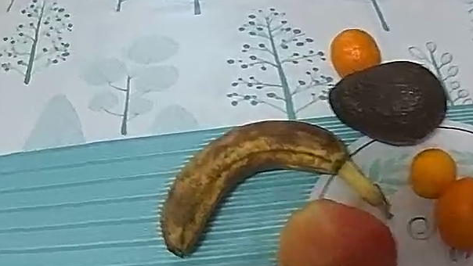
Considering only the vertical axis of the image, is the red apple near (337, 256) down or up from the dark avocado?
Down
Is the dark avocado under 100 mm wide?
Yes
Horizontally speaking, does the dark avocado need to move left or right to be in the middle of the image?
Left
